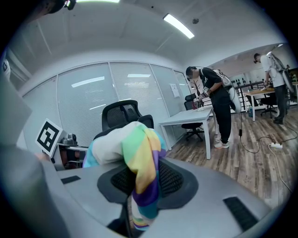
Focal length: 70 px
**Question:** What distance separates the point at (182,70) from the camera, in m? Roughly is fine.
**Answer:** about 2.55 m

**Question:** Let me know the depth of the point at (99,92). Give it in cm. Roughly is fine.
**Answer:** about 100 cm

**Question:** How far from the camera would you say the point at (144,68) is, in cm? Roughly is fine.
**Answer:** about 153 cm

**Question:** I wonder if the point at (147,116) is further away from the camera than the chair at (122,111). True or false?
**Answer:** true

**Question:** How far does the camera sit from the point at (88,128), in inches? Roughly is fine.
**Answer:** about 35 in

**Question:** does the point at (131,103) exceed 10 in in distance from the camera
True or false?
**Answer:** true

